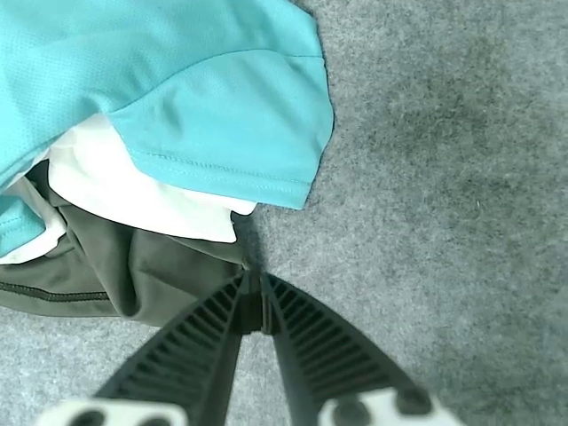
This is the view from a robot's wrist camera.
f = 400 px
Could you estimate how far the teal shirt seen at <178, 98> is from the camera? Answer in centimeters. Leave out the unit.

18.7

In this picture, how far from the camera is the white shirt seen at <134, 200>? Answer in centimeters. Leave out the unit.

21.8

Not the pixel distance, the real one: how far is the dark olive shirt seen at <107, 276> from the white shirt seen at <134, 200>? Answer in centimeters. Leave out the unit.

4.9

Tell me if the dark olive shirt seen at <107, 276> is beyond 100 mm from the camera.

Yes.

